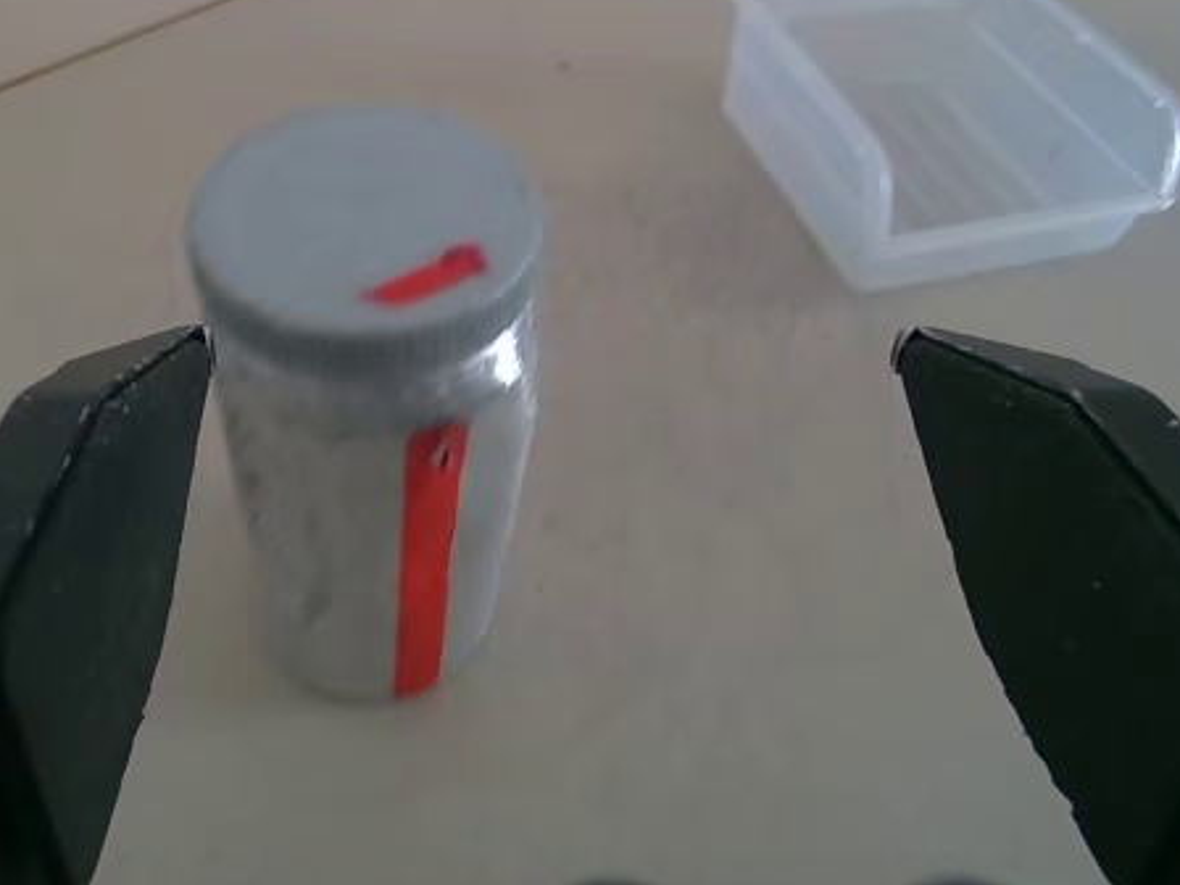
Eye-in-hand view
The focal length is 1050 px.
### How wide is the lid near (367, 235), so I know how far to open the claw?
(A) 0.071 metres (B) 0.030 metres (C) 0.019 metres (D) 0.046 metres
D

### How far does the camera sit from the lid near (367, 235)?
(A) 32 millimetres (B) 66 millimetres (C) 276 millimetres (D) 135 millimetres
D

